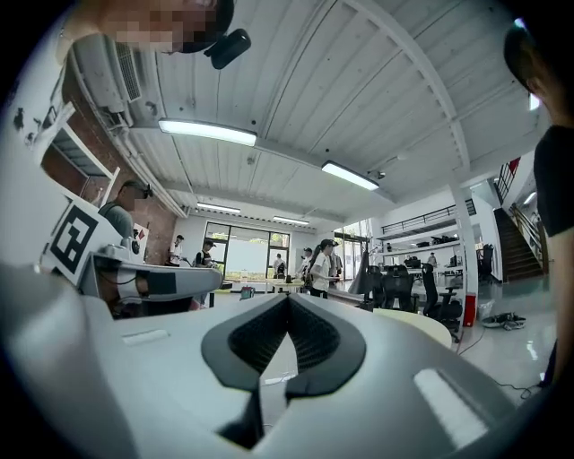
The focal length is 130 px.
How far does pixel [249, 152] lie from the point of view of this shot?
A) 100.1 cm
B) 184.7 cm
B
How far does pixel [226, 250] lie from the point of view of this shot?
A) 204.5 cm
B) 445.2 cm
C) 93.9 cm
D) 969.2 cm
B
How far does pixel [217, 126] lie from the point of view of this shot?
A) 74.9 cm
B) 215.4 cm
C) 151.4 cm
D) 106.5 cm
D
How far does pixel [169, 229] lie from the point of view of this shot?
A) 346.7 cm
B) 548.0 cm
A
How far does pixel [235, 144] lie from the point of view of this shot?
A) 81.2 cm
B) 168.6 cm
B
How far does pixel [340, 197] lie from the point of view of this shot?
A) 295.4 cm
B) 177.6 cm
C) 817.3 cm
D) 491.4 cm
A
